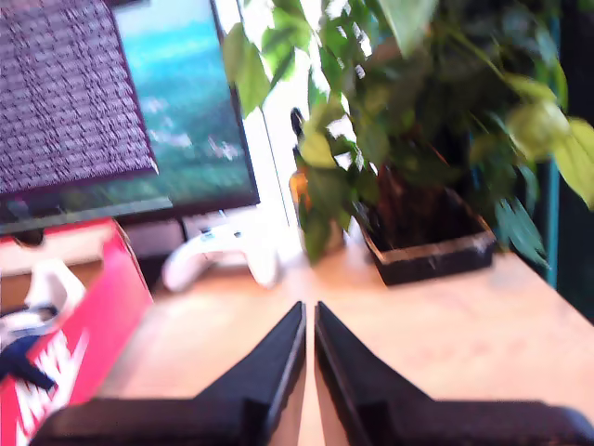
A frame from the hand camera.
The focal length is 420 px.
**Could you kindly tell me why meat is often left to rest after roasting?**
Resting helps the meat hold on to more of its juices when it is sliced.

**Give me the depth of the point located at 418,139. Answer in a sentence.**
From where the picture was taken, the point located at 418,139 is about 41.8 centimetres away.

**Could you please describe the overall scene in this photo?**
The photo shows a light wooden desk with a monitor, a white game controller and an open red box with white lettering on the left. Leafy green plants stand in a dark container on the right, with bright light behind them. Two dark gripper fingers reach in from the bottom of the view.

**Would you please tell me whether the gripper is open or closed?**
The gripper is almost fully closed, with only a narrow gap between its fingertips.

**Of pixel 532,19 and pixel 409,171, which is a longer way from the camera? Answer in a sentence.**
Of the pair pixel 532,19 and pixel 409,171, the one farther out is pixel 409,171.

